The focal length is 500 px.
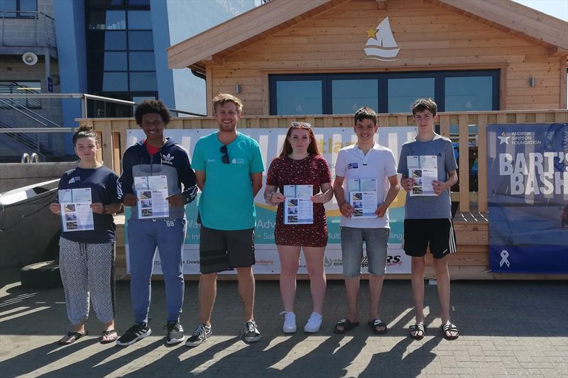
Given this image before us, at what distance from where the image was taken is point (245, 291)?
4.27 m

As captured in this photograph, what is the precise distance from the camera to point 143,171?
4.12 meters

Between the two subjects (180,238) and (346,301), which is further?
(346,301)

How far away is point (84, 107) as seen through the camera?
6781 millimetres

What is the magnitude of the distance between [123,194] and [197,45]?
4.67 metres

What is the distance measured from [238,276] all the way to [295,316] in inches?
26.7

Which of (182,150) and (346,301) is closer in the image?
(182,150)

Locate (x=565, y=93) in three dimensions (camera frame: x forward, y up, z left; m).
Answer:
(8.65, 1.65, -4.85)

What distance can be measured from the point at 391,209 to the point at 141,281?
2.82 metres

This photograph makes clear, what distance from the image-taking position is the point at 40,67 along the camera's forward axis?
16.8m

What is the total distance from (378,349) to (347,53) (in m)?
6.04

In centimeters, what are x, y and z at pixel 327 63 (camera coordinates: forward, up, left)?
(881, 221, -77)

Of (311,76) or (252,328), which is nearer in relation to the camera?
(252,328)

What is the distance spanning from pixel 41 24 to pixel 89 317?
1445 centimetres

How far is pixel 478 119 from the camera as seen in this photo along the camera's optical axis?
18.6 ft

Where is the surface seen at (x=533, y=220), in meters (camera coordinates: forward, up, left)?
(5.47, -0.35, -2.72)

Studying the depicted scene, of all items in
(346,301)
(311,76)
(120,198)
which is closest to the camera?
(120,198)

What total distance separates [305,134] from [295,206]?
2.01 ft

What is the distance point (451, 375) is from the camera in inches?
137

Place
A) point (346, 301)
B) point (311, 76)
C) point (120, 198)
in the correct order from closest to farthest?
point (120, 198) → point (346, 301) → point (311, 76)

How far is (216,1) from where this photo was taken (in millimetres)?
18969

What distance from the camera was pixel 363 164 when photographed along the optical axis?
4.29 meters

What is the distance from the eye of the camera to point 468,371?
355 cm
